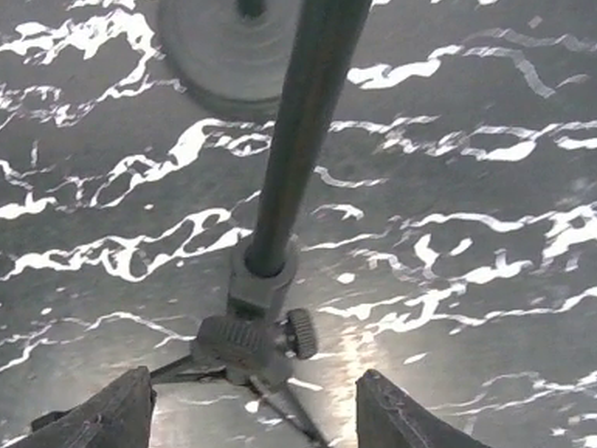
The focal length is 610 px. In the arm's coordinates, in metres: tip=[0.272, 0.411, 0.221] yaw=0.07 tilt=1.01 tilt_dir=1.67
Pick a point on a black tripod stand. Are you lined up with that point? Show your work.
Black tripod stand: at (248, 348)
Going straight down, the gripper lands at: (267, 390)
Error right in the image: about -0.002 m
Error up in the image: about 0.011 m
Image right, in the arm's axes = (cos(yaw), sin(yaw)) = (cos(0.07), sin(0.07)) = (0.998, 0.070)
Image up, in the arm's axes = (-sin(yaw), cos(yaw)) = (-0.070, 0.998)
Move = error right * image right + error up * image up = -0.002 * (0.998, 0.070) + 0.011 * (-0.070, 0.998) = (-0.003, 0.011) m
Target = tip + move = (0.272, 0.411) + (-0.003, 0.011) = (0.269, 0.422) m
Distance to move = sqrt((-0.003)^2 + 0.011^2) = 0.011 m
Lined up (within 0.02 m)? 0.011 < 0.02, so yes
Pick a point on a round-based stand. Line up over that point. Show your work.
Round-based stand: at (228, 58)
Going straight down, the gripper lands at: (267, 390)
Error right in the image: about -0.023 m
Error up in the image: about 0.189 m
Image right, in the arm's axes = (cos(yaw), sin(yaw)) = (cos(0.07), sin(0.07)) = (0.998, 0.070)
Image up, in the arm's axes = (-sin(yaw), cos(yaw)) = (-0.070, 0.998)
Move = error right * image right + error up * image up = -0.023 * (0.998, 0.070) + 0.189 * (-0.070, 0.998) = (-0.036, 0.187) m
Target = tip + move = (0.272, 0.411) + (-0.036, 0.187) = (0.236, 0.598) m
Distance to move = sqrt((-0.036)^2 + 0.187^2) = 0.190 m
Lined up to begin with (within 0.02 m)? 0.190 >= 0.02, so no
